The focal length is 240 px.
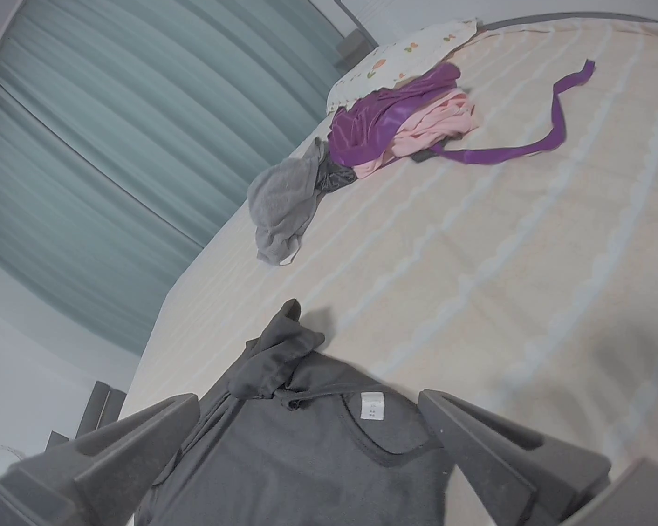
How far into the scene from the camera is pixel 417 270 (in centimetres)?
24.3

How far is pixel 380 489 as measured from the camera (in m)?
0.131

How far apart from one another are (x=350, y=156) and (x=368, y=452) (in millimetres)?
441

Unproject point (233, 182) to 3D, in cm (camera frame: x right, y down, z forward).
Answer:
(-62.3, -54.0, 149.1)

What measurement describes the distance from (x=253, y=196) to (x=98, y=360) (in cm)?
262.4

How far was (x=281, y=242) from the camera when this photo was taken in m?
0.430

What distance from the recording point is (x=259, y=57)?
1147 millimetres

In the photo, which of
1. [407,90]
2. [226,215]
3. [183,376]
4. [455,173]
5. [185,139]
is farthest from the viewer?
[226,215]

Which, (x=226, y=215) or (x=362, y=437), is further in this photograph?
(x=226, y=215)

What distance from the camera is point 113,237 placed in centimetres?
139.8

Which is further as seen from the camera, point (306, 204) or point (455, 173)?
point (306, 204)

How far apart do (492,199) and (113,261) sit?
2257mm

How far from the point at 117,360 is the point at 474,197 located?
3.008 meters

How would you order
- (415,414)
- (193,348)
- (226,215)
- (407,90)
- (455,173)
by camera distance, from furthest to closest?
1. (226,215)
2. (193,348)
3. (407,90)
4. (455,173)
5. (415,414)

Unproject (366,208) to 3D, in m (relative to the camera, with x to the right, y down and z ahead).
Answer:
(0.059, -0.087, 0.381)

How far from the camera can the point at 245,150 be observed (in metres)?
1.407

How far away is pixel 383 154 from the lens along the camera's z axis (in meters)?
0.419

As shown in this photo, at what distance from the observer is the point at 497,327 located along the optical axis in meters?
0.159

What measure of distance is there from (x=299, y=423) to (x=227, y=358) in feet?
0.752

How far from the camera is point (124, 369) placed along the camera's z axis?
5.980ft

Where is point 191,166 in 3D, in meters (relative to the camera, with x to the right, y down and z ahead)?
(-0.873, -0.641, 1.355)

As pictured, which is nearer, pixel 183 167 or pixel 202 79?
pixel 202 79

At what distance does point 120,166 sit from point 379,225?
1780 mm
